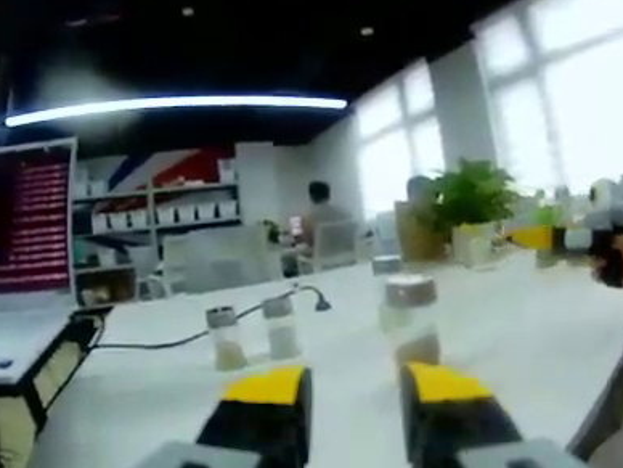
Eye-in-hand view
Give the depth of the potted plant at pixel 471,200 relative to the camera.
Approximately 1.05 m.

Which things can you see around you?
I can see lidded clear containers, a white table, a black cable, a green plant, chairs, shelves with white bins, windows, a seated person and a long ceiling light.

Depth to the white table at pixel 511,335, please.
Maybe 0.40 m.

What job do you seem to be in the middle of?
I seem to be reaching toward the lidded containers on the table, perhaps to pick up or move one, though the exact task isn't clear.

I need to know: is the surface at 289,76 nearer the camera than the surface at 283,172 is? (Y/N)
Y

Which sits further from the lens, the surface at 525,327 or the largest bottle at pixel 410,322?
It's the surface at 525,327.

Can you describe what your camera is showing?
My yellow-tipped gripper is over a white table with several lidded clear containers, a black cable and a green plant, in an office-like room with shelves, large windows and a person seated in the background.

